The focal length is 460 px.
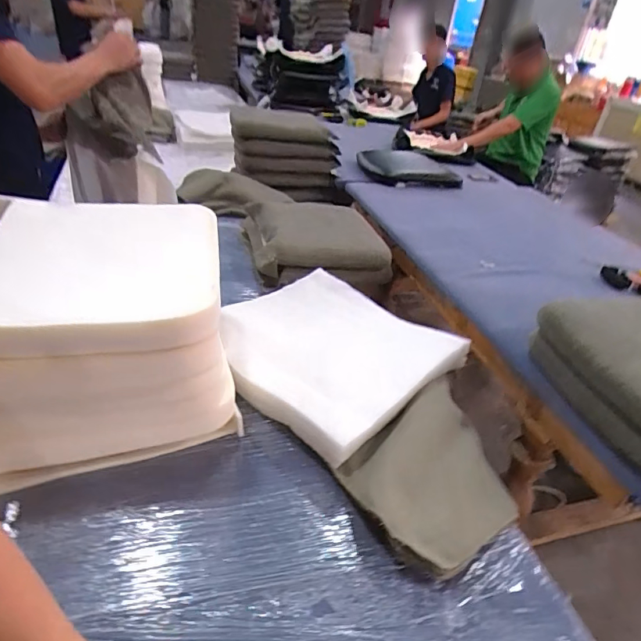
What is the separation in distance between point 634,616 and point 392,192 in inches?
71.09

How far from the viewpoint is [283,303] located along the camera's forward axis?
129.2cm

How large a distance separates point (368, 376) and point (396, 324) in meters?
0.275

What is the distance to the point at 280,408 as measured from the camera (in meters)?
0.956

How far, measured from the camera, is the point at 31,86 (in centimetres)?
109.2

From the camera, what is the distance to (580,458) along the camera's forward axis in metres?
0.929

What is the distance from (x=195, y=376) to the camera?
755 mm

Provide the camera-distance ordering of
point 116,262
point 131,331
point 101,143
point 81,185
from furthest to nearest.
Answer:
point 81,185 → point 101,143 → point 116,262 → point 131,331

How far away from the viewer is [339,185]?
220.7cm

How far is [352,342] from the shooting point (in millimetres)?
1136

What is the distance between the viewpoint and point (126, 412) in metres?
0.769

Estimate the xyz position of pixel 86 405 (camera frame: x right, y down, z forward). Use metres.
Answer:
(-0.367, 0.137, 0.728)

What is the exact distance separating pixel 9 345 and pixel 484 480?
837 millimetres

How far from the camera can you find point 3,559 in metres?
0.361

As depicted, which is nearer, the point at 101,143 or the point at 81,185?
the point at 101,143

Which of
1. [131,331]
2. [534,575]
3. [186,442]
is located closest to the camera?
[131,331]

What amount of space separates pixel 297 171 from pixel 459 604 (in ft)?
6.215

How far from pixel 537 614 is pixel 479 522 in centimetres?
16.0

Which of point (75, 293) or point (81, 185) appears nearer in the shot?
point (75, 293)

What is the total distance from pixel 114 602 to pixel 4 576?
371mm

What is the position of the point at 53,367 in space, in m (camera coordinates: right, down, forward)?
(-0.385, 0.071, 0.675)

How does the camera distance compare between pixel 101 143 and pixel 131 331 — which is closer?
pixel 131 331

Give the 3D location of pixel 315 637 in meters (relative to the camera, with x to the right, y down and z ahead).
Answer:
(-0.007, 0.467, 0.639)
